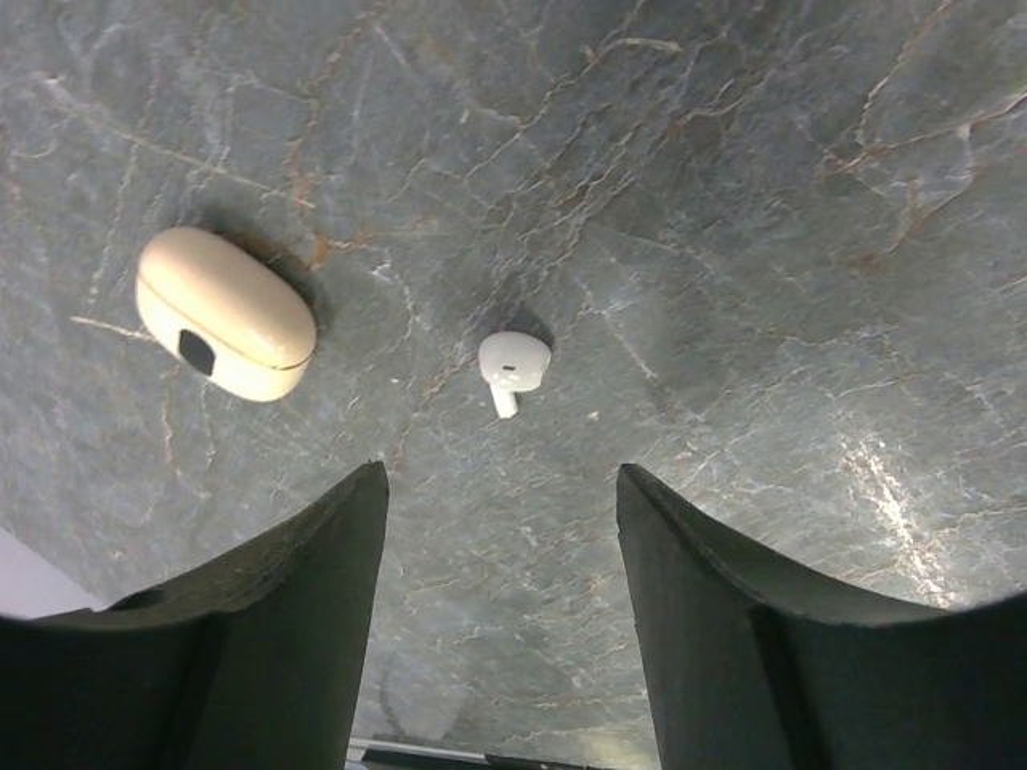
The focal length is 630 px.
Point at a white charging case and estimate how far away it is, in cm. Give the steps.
Position in the image: (222, 313)
Edge pixels: (142, 258), (306, 370)
Size in the image = √((306 − 142)² + (370 − 258)²) = 199 px
Actual size ≈ 5.2 cm
Depth = focal length × actual size ÷ size in the image = 630 × 5.2 ÷ 199 = 16.5 cm
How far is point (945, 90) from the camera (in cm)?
9.9
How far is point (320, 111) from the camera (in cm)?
14.2
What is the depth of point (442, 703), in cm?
36.3
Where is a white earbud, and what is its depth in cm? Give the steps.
Position in the image: (511, 356)
Edge pixels: (481, 344), (532, 389)
Size in the image = √((532 − 481)² + (389 − 344)²) = 68 px
Actual size ≈ 1.7 cm
Depth = focal length × actual size ÷ size in the image = 630 × 1.7 ÷ 68 = 15.8 cm
